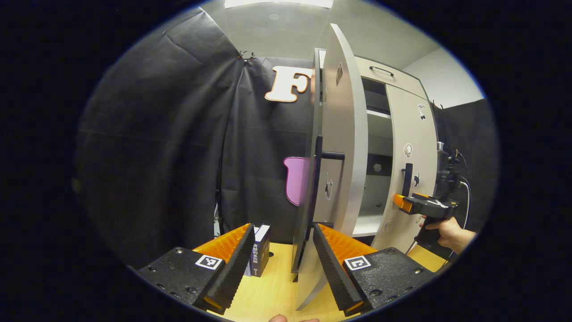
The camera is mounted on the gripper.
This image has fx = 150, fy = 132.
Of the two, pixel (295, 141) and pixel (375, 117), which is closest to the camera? Pixel (375, 117), by the look of it.
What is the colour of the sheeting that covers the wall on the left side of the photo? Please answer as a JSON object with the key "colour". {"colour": "black"}
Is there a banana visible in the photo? No, there is not.
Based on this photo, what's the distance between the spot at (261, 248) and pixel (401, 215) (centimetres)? Roughly 51.9 cm in a straight line.
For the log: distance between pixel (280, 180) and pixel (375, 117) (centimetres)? Around 56.2 cm.
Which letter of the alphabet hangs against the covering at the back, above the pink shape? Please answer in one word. F
